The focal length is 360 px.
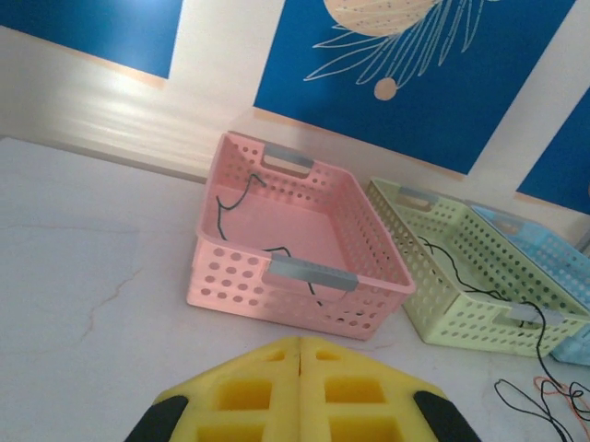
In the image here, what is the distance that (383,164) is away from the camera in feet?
2.067

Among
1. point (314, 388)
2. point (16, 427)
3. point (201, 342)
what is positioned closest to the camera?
point (314, 388)

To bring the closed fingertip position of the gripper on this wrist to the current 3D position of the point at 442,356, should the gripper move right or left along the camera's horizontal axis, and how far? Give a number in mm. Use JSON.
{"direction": "right", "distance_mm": 162}

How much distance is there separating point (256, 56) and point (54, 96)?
0.280m

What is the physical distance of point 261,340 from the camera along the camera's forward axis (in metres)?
0.329

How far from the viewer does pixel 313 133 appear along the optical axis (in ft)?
1.898

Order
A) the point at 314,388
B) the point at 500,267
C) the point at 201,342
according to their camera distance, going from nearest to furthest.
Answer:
1. the point at 314,388
2. the point at 201,342
3. the point at 500,267

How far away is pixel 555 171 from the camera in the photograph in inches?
27.68

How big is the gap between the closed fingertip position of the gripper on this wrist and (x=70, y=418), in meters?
0.209

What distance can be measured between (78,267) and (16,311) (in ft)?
0.210

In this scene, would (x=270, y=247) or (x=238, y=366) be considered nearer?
(x=238, y=366)

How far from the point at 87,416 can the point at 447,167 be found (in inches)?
24.85

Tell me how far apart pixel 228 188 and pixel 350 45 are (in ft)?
0.902

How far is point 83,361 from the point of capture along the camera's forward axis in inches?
10.01

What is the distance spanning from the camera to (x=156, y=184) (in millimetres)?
498

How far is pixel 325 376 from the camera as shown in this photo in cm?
7.1

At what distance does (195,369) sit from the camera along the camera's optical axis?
0.920 feet

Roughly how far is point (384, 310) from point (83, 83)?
1.580 ft

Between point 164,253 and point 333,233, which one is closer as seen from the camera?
point 164,253

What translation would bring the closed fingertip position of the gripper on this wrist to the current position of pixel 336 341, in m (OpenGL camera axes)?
(0.039, -0.085, -0.267)

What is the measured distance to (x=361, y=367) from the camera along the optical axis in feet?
0.241

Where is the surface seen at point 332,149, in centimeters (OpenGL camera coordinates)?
(6.1, 11.7, -59.9)

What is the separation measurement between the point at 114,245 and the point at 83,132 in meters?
0.247

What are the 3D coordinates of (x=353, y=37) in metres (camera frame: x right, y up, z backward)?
(0.083, 0.262, -0.514)

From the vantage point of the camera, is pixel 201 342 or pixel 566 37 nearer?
pixel 201 342

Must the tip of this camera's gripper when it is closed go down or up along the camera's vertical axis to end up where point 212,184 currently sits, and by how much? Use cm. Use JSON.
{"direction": "up", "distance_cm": 7.3}

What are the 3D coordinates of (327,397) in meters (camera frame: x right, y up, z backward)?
(0.006, -0.033, -0.068)
